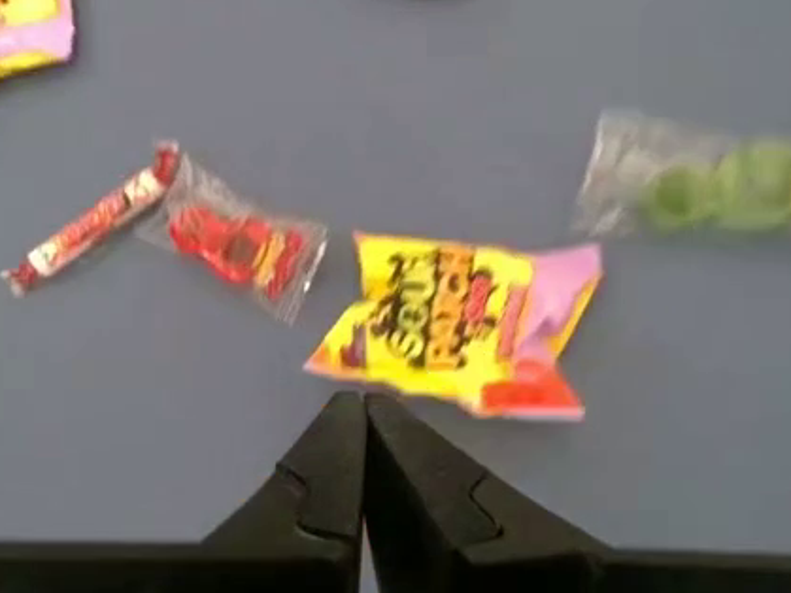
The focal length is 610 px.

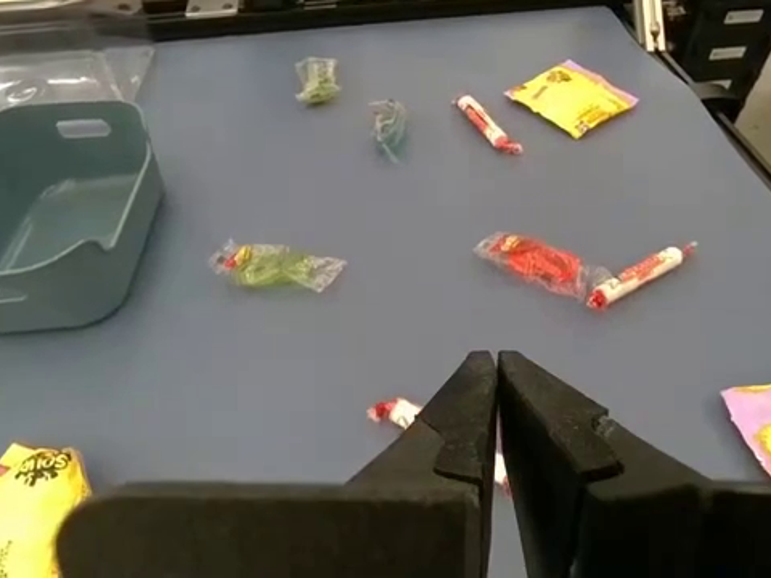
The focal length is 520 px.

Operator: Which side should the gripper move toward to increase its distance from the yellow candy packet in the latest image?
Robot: Right
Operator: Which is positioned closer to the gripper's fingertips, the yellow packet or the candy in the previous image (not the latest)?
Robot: The candy
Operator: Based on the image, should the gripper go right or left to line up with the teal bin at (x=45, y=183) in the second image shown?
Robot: Left
